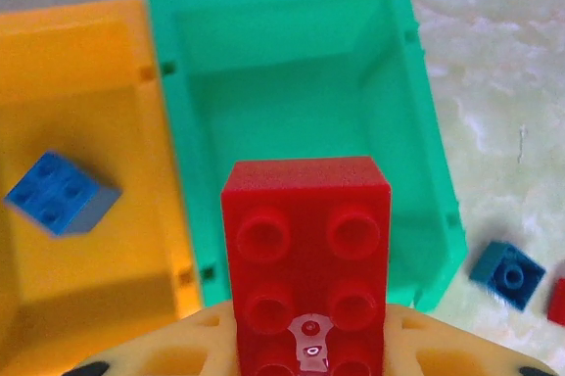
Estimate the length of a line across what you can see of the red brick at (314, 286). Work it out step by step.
Actual size ≈ 2.8 cm
Endpoints: (231, 286), (386, 286)
Size in pixels = 386 − 231 = 155 px
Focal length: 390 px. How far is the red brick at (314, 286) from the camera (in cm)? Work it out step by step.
Depth = focal length × actual size / size in pixels = 390 × 2.8 / 155 = 7.0 cm
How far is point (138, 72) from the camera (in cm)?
16.3
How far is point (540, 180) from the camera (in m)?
0.272
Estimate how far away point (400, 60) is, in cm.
18.6
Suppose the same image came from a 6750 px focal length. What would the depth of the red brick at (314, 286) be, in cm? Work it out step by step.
Depth = focal length × actual size / size in pixels = 6750 × 2.8 / 155 = 121.9 cm
